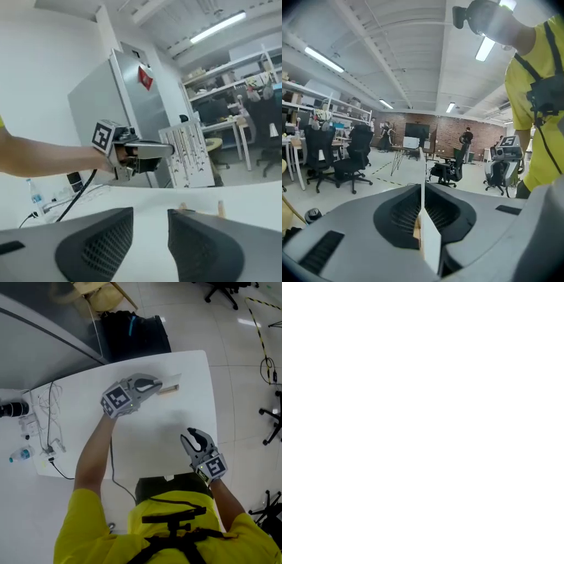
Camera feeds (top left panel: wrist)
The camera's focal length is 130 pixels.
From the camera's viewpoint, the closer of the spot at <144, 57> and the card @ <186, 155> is the card @ <186, 155>.
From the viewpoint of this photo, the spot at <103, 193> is seventy centimetres away.
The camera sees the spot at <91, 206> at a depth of fifty-eight centimetres.
